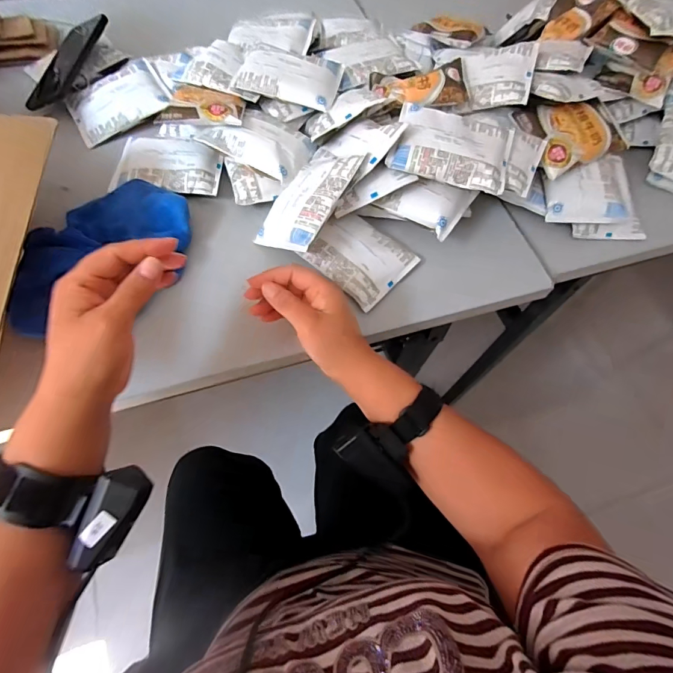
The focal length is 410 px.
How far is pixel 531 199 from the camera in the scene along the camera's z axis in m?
0.52

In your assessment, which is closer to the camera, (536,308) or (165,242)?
(165,242)

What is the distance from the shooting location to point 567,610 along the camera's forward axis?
0.23m

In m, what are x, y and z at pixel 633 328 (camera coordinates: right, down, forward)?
(1.202, -0.031, 1.644)

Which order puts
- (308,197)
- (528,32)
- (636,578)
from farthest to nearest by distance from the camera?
1. (528,32)
2. (308,197)
3. (636,578)

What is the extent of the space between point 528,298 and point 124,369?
1.445 ft

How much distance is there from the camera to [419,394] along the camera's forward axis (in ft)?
1.18

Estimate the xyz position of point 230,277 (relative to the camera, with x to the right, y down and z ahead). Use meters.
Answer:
(-0.122, -0.069, 0.467)

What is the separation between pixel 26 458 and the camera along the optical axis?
0.899 ft

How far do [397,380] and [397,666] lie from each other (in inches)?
7.73

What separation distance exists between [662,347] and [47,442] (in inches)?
75.53

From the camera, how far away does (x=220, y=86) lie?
0.53 meters

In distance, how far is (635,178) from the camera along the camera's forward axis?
588mm

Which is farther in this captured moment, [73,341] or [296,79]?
[296,79]

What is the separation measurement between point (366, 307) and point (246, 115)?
297mm

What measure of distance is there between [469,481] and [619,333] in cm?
173.2

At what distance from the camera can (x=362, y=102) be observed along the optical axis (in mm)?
472

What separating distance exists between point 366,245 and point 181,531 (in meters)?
0.46

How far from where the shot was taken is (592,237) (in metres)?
0.52

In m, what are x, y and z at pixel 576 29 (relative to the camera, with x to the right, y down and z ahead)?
(0.340, -0.434, 0.573)

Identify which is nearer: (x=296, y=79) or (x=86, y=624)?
(x=296, y=79)

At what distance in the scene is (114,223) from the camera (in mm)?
462

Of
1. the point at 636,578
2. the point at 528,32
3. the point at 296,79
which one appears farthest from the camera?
the point at 528,32
